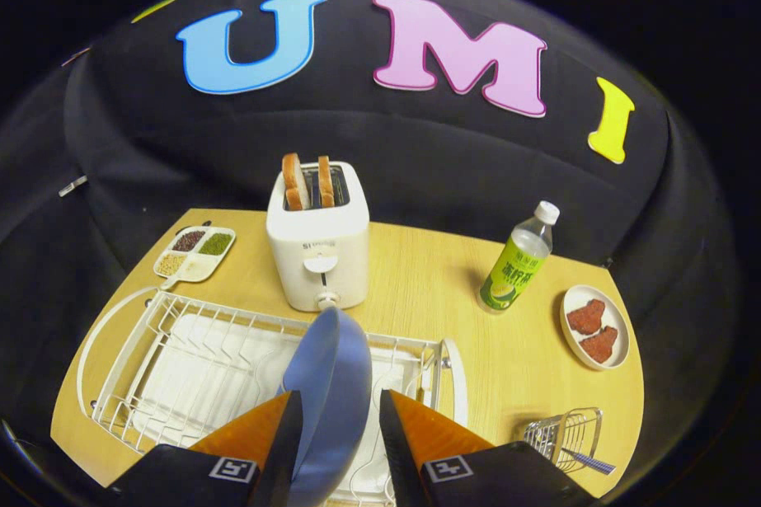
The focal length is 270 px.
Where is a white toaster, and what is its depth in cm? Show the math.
Position in the image: (319, 235)
Opposite edges: (270, 240), (367, 232)
Size in the image = √((367 − 270)² + (240 − 232)²) = 97 px
Real size ≈ 10.6 cm
Depth = focal length × real size / size in the image = 270 × 10.6 / 97 = 29.5 cm
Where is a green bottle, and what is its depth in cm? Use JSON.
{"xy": [528, 247], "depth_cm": 28.3}
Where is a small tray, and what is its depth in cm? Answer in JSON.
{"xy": [198, 264], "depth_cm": 43.2}
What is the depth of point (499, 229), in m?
0.573
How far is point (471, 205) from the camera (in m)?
0.532
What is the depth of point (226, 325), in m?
0.354
